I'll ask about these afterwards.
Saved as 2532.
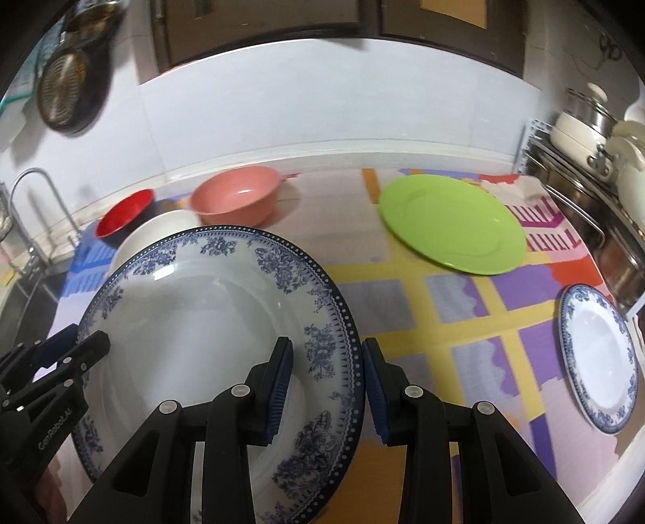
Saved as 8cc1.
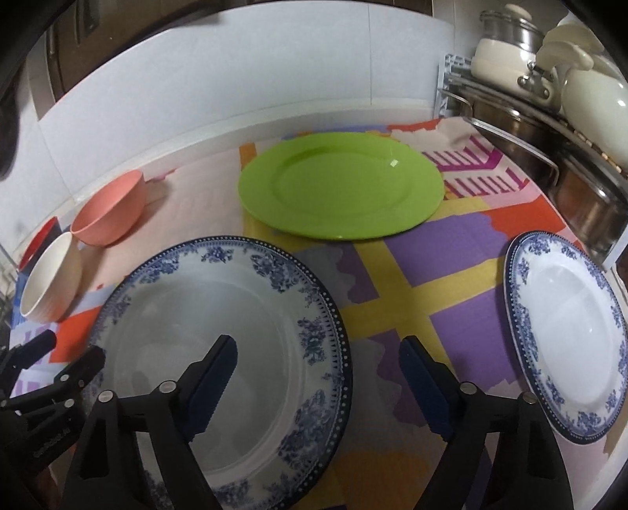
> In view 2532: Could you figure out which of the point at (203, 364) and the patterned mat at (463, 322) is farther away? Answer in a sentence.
It would be the patterned mat at (463, 322).
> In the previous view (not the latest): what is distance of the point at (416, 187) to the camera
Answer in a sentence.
It's roughly 34.9 centimetres from the lens.
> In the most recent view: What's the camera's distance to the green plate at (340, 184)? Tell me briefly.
Depth: 24.5 centimetres.
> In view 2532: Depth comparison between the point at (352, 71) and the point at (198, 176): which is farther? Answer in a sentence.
The point at (198, 176) is the farther one.
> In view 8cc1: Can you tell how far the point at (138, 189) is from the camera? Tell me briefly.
22.0 centimetres, roughly.
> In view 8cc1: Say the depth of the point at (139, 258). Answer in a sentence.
That's 20.7 centimetres.
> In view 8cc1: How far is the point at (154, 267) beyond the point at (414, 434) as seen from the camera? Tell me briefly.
7.6 centimetres more distance.
